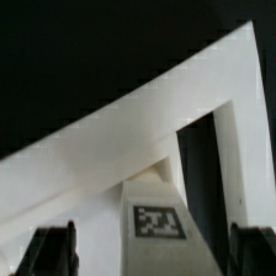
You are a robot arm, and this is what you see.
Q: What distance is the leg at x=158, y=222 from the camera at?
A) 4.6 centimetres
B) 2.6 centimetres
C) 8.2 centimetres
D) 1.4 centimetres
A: C)
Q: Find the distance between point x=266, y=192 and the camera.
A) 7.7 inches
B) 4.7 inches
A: B)
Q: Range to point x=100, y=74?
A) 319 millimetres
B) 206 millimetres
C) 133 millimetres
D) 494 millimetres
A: C)
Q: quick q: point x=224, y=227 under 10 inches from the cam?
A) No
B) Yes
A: B)
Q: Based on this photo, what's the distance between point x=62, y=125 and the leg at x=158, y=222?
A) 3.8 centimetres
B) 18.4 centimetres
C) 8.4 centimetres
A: C)
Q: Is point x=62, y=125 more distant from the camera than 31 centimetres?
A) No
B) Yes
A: A)
